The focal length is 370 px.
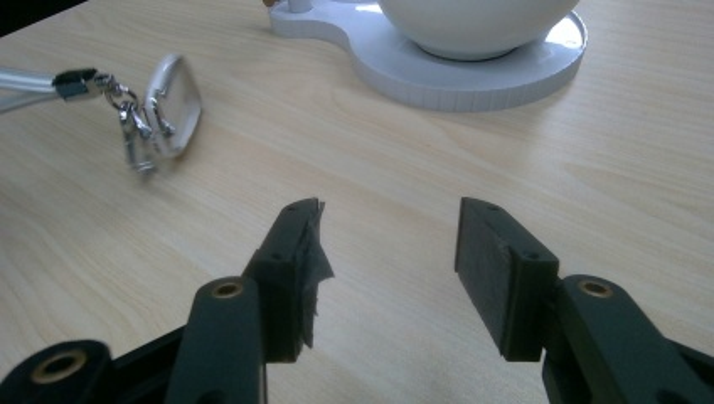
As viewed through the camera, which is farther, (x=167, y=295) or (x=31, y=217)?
(x=31, y=217)

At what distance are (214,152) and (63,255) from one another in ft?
0.311

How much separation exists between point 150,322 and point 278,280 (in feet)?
0.400

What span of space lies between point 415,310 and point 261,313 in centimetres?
9.4

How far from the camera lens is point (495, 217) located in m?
0.087

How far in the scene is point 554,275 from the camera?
0.232ft

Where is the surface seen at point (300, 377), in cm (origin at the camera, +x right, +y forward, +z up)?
(-2.1, 13.8, -6.7)

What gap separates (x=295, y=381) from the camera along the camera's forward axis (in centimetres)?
13.8

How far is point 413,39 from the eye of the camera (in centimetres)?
23.9

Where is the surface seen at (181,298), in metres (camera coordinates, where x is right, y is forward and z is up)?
(-0.079, 0.165, -0.044)

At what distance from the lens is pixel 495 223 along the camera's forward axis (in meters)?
0.085

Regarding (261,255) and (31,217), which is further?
(31,217)

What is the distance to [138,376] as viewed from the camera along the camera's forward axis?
0.062 m

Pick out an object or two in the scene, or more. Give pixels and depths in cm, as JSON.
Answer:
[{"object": "fob", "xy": [172, 101], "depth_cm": 21.9}]

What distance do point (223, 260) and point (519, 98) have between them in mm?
194

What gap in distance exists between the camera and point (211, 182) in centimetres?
21.1

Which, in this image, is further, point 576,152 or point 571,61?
point 571,61

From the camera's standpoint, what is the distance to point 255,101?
259 mm
